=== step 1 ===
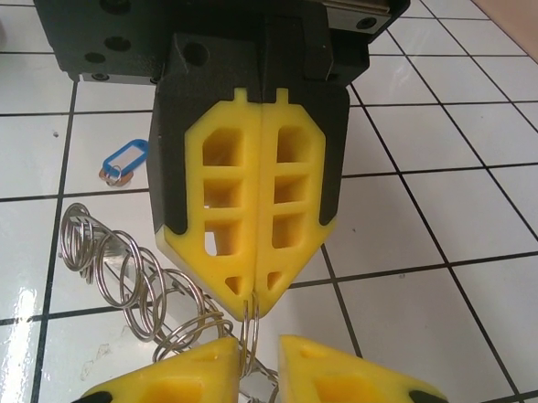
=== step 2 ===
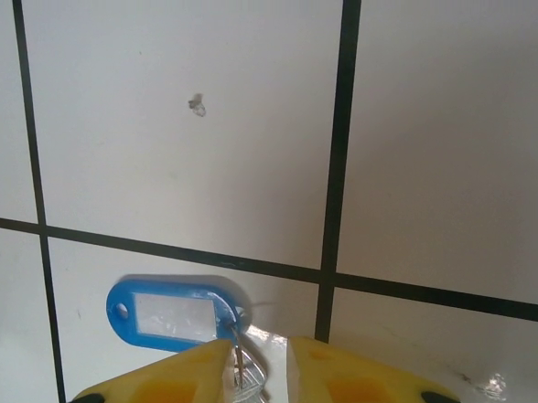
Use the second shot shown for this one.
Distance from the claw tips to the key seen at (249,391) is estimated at twenty-five millimetres.
